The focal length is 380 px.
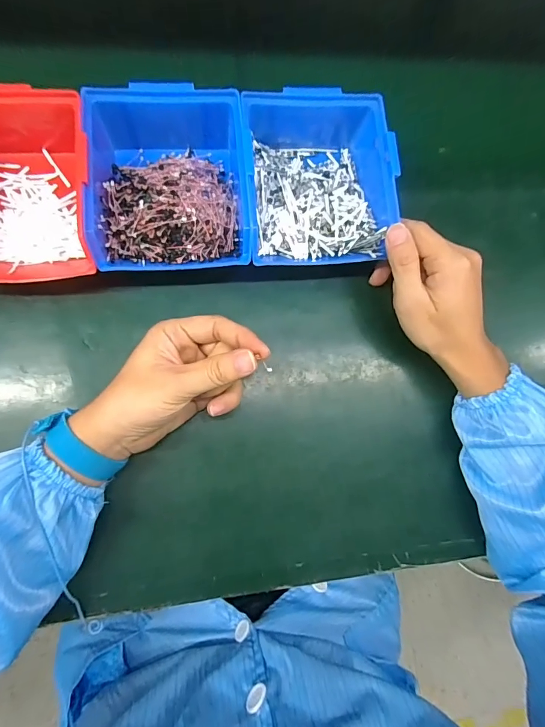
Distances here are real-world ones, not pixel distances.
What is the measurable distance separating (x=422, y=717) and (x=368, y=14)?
1.208m

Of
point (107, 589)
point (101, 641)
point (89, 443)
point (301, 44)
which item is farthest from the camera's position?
point (301, 44)

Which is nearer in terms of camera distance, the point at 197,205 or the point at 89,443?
the point at 89,443

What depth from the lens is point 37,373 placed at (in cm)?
32.2

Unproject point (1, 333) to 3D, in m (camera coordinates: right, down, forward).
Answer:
(-0.229, -0.025, 0.322)

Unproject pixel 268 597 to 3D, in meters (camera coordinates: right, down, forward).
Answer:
(-0.005, 0.261, 0.429)

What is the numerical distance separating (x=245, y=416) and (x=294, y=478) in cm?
7.0

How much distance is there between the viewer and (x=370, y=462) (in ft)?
1.151

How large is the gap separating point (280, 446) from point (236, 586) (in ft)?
0.395

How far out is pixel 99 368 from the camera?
0.331m

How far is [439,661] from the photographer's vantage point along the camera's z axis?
3.343 feet

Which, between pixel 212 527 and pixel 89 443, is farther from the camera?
pixel 212 527

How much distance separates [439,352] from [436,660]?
1.101 meters

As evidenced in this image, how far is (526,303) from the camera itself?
39.5 cm

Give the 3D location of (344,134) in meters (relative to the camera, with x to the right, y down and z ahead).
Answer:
(0.071, -0.224, 0.376)

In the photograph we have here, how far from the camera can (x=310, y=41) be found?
0.917 metres

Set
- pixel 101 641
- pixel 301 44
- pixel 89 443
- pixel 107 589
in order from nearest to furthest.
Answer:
pixel 89 443
pixel 107 589
pixel 101 641
pixel 301 44

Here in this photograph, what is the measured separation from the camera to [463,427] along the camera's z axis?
33.8cm

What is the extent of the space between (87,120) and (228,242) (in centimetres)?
13.5

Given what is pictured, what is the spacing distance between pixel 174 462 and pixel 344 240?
0.237 metres

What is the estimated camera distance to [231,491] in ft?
1.090

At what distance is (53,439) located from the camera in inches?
10.74

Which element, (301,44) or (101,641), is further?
(301,44)
